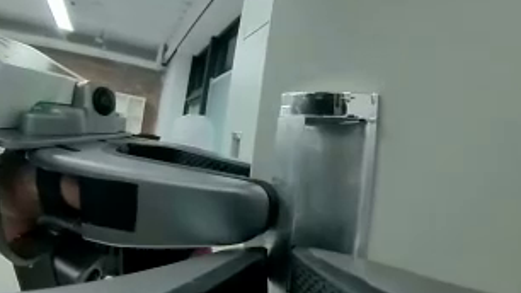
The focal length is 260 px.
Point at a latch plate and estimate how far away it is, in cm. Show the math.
Position in the image: (326, 169)
Endpoints: (277, 168), (373, 174)
Size in pixels = sqrt((373 - 277)^2 + (174 - 168)^2) = 96 px
True size: about 4.3 cm
Distance = focal length * true size / size in pixels = 260 * 4.3 / 96 = 11.6 cm
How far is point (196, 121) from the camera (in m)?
1.546
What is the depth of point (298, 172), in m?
0.115
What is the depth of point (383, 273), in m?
0.079
